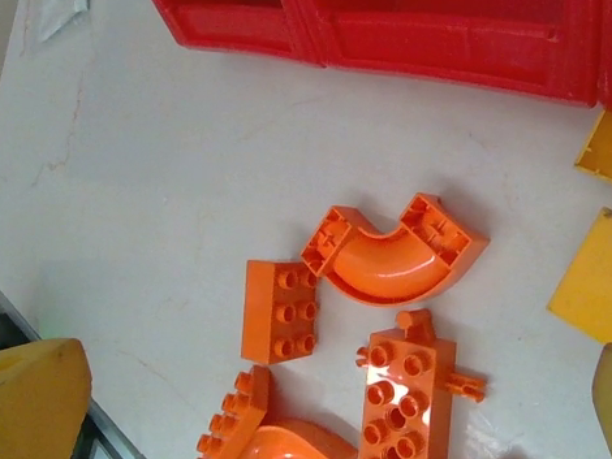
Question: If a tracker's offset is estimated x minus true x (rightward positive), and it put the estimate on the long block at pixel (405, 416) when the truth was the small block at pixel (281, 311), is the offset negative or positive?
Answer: positive

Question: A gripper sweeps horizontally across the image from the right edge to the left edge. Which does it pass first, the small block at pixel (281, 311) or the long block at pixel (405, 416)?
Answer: the long block

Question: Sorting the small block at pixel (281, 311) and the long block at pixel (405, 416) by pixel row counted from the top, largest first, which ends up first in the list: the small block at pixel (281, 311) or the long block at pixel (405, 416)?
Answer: the long block

